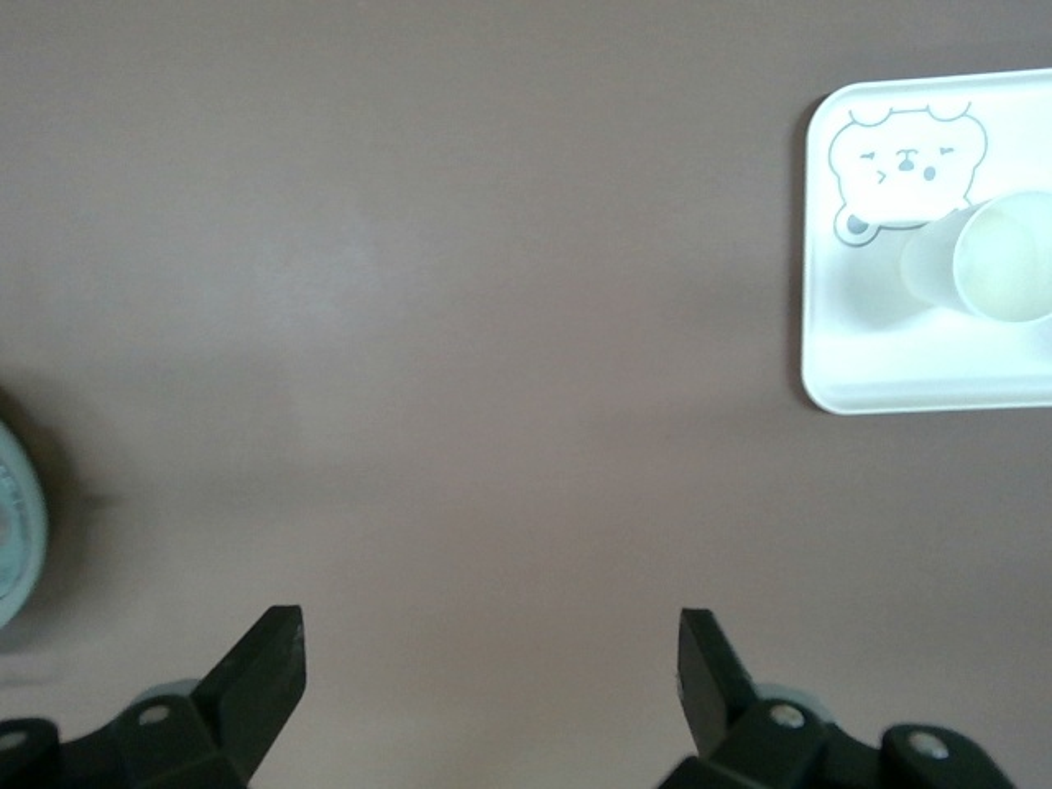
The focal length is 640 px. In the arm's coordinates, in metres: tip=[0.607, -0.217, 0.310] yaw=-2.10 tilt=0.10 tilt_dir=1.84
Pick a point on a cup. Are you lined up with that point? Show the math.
Cup: at (977, 262)
Where the gripper would land: (546, 418)
Gap right in the picture ≈ 0.296 m
Gap up in the picture ≈ 0.110 m
Picture right, in the arm's axes = (cos(yaw), sin(yaw)) = (cos(-2.10), sin(-2.10)) = (-0.505, -0.863)
Picture up, in the arm's axes = (-sin(yaw), cos(yaw)) = (0.863, -0.505)
Move = gap right * picture right + gap up * picture up = 0.296 * (-0.505, -0.863) + 0.110 * (0.863, -0.505) = (-0.055, -0.311) m
New position = tip + move = (0.607, -0.217) + (-0.055, -0.311) = (0.552, -0.528) m
Distance to move = sqrt((-0.055)^2 + (-0.311)^2) = 0.316 m
Lined up (within 0.02 m)? 0.316 >= 0.02, so no
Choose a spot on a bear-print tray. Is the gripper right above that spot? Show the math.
Bear-print tray: at (904, 152)
Where the gripper would land: (546, 418)
Gap right in the picture ≈ 0.245 m
Gap up in the picture ≈ 0.184 m
Picture right, in the arm's axes = (cos(yaw), sin(yaw)) = (cos(-2.10), sin(-2.10)) = (-0.505, -0.863)
Picture up, in the arm's axes = (-sin(yaw), cos(yaw)) = (0.863, -0.505)
Move = gap right * picture right + gap up * picture up = 0.245 * (-0.505, -0.863) + 0.184 * (0.863, -0.505) = (0.035, -0.304) m
New position = tip + move = (0.607, -0.217) + (0.035, -0.304) = (0.642, -0.521) m
Distance to move = sqrt(0.035^2 + (-0.304)^2) = 0.306 m
Lined up (within 0.02 m)? 0.306 >= 0.02, so no
